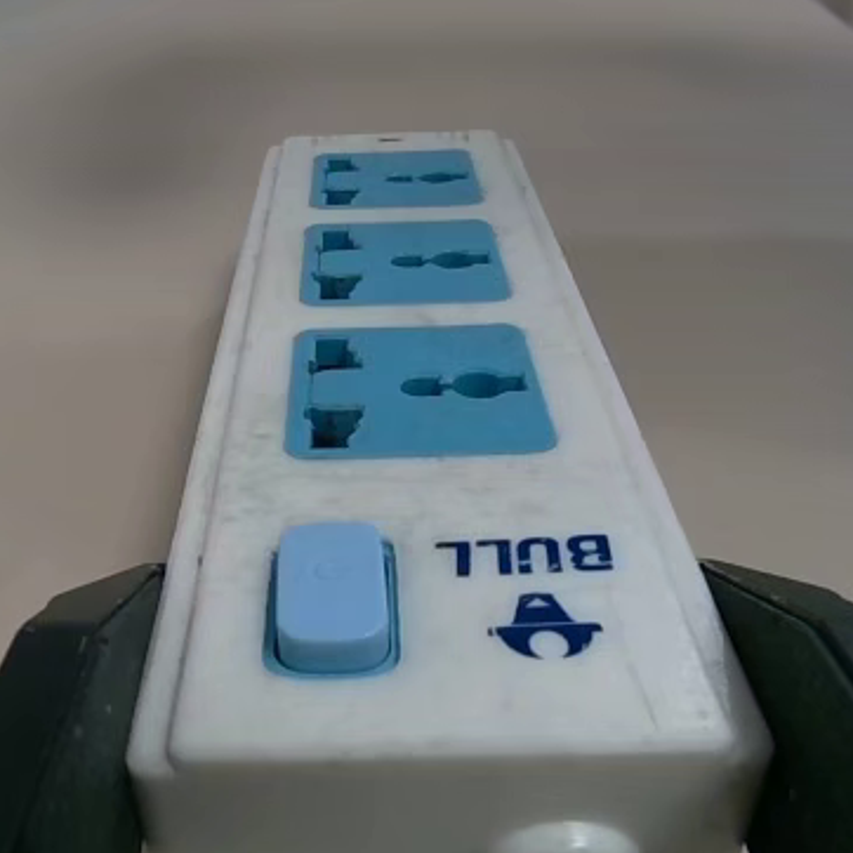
how far is it the blue switch at [333, 625] to the white charger at [448, 708]
0.5 inches

How wide do my fingers need to spread to hold the blue switch at [333, 625]?
0.4 inches

Depth of the white charger at [448, 708] from the viewer?
[a] 3.1 inches
[b] 5.7 inches
[c] 1.7 inches
a

